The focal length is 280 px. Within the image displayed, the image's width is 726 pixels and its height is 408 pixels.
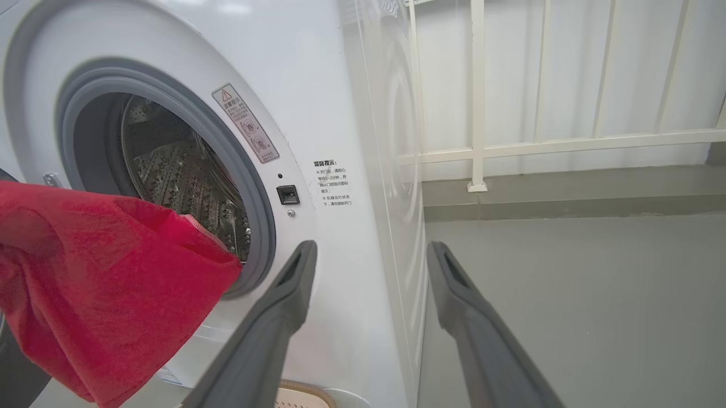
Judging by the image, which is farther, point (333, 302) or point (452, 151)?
point (452, 151)

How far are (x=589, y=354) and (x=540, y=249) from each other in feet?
1.218

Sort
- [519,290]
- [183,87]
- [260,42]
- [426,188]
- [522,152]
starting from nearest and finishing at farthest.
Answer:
1. [260,42]
2. [183,87]
3. [519,290]
4. [522,152]
5. [426,188]

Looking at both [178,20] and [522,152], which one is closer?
[178,20]

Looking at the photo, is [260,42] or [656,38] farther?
[656,38]

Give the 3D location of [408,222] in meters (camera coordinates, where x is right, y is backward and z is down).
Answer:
(0.081, -0.442, 0.032)

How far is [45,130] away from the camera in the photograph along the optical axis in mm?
361

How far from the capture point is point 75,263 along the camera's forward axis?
21.4cm

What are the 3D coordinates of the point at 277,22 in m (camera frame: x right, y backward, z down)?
(-0.062, -0.211, -0.140)

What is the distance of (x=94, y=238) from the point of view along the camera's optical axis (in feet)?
0.711

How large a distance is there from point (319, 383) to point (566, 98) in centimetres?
114.2

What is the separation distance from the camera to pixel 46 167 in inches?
15.68

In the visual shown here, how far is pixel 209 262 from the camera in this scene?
13.07 inches

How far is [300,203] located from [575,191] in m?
1.105

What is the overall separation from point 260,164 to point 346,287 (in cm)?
16.8

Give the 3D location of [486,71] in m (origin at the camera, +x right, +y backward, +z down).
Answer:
(0.453, -0.955, -0.464)

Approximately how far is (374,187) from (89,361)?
30.2cm

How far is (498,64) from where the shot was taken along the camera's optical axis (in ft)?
3.085

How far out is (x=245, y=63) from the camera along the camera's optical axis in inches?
9.11

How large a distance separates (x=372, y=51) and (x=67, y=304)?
350mm

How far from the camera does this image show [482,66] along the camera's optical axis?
2.907ft

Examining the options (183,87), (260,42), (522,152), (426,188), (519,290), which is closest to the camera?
(260,42)

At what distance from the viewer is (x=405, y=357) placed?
1.262 ft
